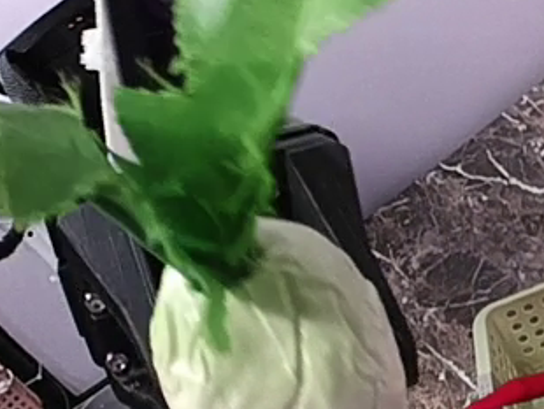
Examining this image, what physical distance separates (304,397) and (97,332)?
11.8 centimetres

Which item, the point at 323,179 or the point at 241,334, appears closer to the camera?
the point at 241,334

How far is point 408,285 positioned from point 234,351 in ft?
1.899

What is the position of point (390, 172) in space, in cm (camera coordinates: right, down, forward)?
(16.6, -4.4, 83.2)

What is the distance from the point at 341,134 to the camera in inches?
31.45

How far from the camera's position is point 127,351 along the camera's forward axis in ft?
0.634

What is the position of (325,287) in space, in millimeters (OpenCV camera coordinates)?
(9, 14, 102)

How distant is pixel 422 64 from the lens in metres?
0.801

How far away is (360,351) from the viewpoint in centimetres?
9.8

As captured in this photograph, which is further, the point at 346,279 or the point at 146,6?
the point at 146,6

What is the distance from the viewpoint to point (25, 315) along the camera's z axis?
2.578 feet

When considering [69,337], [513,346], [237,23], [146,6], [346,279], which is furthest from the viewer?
[69,337]

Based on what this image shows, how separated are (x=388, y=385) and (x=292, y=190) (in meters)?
0.098

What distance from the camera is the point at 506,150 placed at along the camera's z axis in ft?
2.391

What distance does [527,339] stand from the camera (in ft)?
1.472

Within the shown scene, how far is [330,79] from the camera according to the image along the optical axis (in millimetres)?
774

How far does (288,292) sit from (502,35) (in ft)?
2.753
